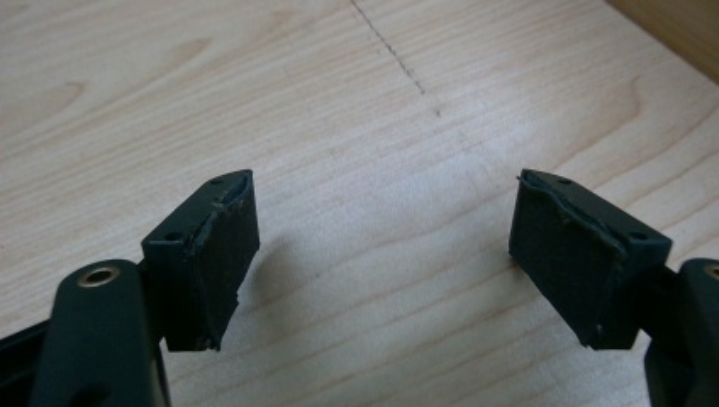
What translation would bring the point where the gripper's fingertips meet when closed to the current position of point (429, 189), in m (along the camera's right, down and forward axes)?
(0.012, -0.006, 0.002)

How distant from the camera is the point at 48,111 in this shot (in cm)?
13.3

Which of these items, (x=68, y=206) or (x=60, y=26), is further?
(x=60, y=26)

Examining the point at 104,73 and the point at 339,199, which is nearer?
the point at 339,199

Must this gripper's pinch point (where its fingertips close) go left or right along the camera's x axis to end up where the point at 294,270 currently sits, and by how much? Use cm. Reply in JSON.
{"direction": "left", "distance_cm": 2.8}

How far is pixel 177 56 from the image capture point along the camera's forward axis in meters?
0.14

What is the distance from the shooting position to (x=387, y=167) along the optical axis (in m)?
0.12

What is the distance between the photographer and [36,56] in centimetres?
14.6

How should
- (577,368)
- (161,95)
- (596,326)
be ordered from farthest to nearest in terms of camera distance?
1. (161,95)
2. (577,368)
3. (596,326)

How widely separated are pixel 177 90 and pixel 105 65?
0.115 feet

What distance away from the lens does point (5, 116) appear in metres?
0.13

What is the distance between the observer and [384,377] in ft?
0.30

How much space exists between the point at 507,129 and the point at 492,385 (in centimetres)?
7.9

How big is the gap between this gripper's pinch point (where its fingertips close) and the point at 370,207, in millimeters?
7

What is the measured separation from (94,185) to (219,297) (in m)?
0.08

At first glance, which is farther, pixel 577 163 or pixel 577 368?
pixel 577 163

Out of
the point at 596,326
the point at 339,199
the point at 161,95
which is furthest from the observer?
the point at 161,95

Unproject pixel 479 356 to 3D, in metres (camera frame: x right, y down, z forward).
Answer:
(0.030, 0.038, 0.092)

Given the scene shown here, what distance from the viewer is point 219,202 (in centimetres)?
7.6

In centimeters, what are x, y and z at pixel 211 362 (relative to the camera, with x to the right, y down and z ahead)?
(-3.8, 4.0, 9.3)

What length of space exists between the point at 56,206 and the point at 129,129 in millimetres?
33

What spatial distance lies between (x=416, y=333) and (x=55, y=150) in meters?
0.13

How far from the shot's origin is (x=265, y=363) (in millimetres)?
93

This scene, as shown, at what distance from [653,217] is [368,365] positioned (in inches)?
3.65

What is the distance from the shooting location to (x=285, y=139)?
0.12m

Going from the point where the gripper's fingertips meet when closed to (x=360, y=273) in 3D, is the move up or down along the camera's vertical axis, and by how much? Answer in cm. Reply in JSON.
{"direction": "down", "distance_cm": 1.8}

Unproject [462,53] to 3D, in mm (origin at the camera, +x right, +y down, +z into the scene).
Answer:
(39, -58, 140)
